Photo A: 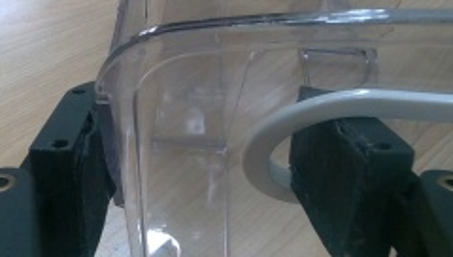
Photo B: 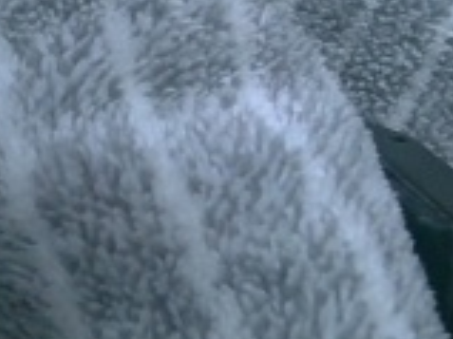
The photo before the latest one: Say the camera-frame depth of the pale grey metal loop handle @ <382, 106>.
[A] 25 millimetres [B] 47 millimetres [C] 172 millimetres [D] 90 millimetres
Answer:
D
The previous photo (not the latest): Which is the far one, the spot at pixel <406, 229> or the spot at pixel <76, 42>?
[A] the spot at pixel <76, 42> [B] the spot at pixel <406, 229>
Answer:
A
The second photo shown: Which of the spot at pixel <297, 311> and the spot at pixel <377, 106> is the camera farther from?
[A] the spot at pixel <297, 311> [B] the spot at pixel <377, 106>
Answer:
B
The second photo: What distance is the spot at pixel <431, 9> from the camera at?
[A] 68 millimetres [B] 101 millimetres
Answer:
B
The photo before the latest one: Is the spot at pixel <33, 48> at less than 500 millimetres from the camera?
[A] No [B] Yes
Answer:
B
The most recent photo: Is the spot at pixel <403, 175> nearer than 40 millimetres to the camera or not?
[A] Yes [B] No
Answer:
B
